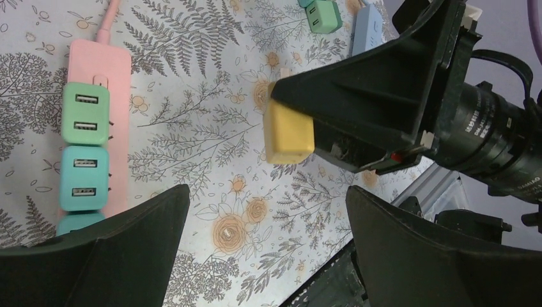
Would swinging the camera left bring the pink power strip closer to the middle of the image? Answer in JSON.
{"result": "yes"}
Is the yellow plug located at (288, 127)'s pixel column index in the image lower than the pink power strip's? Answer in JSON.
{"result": "no"}
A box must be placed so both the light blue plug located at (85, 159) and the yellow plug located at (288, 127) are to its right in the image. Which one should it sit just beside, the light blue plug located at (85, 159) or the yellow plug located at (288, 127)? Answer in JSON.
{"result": "the light blue plug"}
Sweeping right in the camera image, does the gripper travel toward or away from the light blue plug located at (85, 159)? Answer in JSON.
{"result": "away from"}
